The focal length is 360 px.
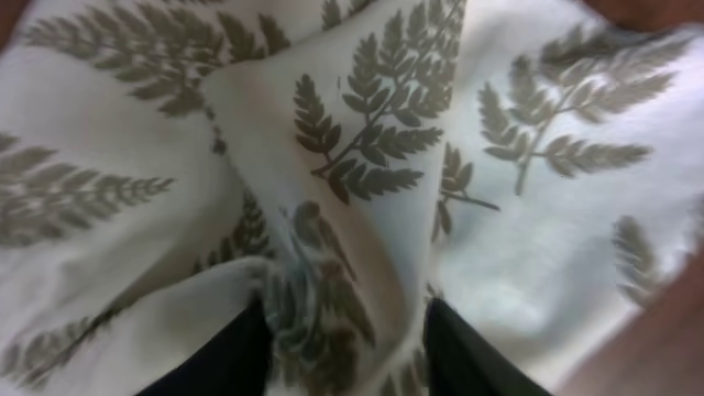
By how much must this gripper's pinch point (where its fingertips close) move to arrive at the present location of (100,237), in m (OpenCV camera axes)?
(-0.075, -0.023, 0.012)

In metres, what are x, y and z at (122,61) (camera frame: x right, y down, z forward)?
(-0.072, -0.043, 0.113)

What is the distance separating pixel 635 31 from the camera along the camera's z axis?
0.420 ft

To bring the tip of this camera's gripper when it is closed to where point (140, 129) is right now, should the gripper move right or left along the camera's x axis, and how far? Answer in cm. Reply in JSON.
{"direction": "left", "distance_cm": 6.5}

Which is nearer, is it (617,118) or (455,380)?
(455,380)

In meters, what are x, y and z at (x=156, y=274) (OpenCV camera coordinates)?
(-0.058, 0.024, 0.107)

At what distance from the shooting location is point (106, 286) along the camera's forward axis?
0.348 feet

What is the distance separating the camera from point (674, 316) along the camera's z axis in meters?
0.123

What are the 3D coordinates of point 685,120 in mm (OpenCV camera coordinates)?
(110, -25, 116)

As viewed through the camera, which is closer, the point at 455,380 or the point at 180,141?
the point at 455,380

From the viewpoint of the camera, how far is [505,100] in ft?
0.377

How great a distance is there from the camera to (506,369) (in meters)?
0.063

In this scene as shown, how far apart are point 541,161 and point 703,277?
7.2cm

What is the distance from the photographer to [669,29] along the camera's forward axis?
128 mm

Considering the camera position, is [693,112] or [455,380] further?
[693,112]

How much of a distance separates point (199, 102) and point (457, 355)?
3.97 inches

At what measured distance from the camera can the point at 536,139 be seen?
11.6 cm

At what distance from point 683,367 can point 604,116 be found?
0.091m

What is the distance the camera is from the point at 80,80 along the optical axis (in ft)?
0.369

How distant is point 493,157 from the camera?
4.57 inches

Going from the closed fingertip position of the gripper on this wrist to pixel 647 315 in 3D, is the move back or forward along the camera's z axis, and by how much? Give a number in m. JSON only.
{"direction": "forward", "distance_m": 0.028}

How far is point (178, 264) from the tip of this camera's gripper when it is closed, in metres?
0.055

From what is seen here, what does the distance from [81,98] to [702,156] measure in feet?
0.657

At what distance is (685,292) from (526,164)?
0.242 feet

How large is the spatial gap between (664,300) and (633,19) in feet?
0.336
